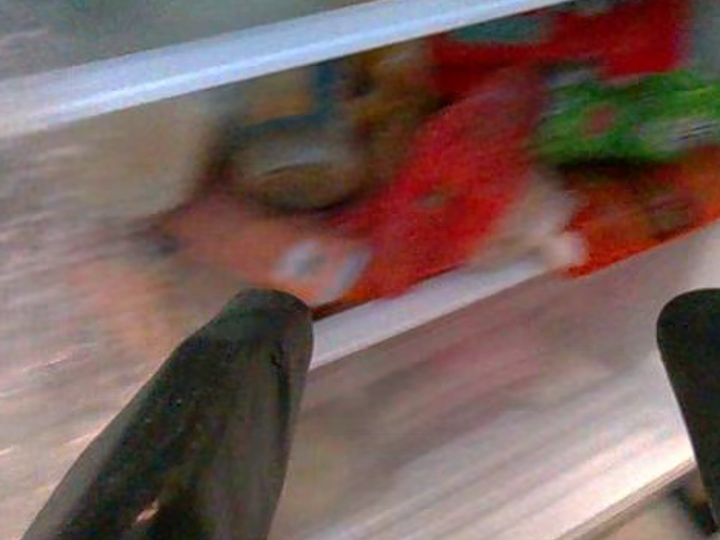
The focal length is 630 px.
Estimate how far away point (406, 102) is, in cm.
37.3
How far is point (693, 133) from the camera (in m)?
0.412
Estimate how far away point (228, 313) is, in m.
0.088
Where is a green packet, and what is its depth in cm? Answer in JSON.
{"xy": [654, 117], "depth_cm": 40.2}
